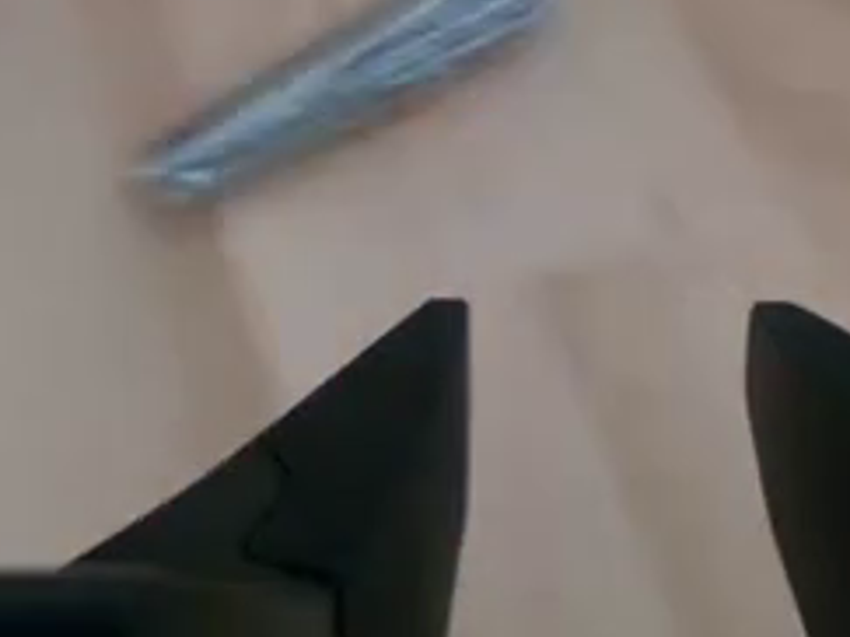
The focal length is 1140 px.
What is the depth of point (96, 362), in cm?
17.8
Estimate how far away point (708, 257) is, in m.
0.198
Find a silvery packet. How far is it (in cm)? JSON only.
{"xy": [355, 61], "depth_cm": 19.7}
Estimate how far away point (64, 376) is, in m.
0.176
